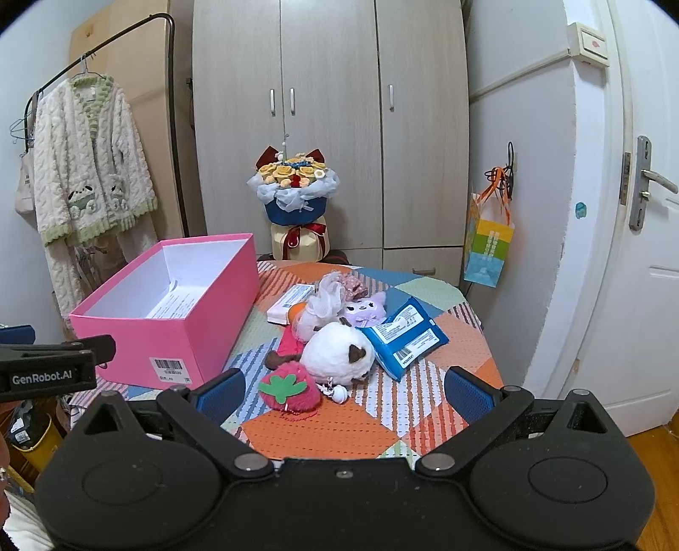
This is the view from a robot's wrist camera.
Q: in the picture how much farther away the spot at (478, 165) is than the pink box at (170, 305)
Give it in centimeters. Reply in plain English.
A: The front-to-back separation from the pink box at (170, 305) back to the spot at (478, 165) is 51.7 centimeters.
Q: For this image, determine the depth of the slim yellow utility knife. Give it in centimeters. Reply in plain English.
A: I can't tell, because I don't see any slim yellow utility knife.
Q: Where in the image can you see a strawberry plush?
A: (289, 392)
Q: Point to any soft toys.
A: (335, 352)
